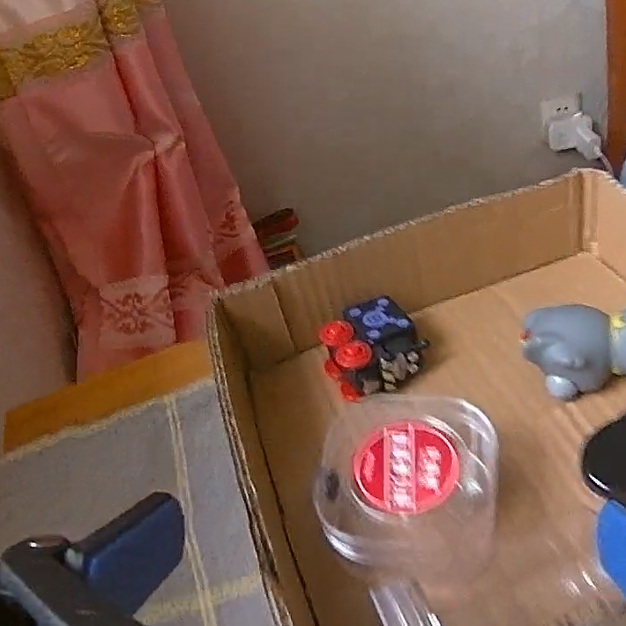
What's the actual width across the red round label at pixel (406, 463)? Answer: 0.044 m
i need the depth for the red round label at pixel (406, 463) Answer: 0.266 m
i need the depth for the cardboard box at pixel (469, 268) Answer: 0.404 m
